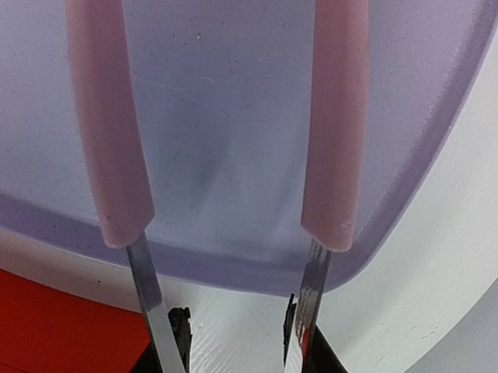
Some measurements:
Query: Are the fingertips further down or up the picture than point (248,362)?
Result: Up.
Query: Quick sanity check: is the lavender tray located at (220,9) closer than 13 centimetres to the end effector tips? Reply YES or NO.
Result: YES.
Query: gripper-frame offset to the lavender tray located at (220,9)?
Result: Left by 0.4 centimetres, up by 9.0 centimetres, forward by 4.9 centimetres.
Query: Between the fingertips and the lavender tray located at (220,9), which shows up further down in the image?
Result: The fingertips.
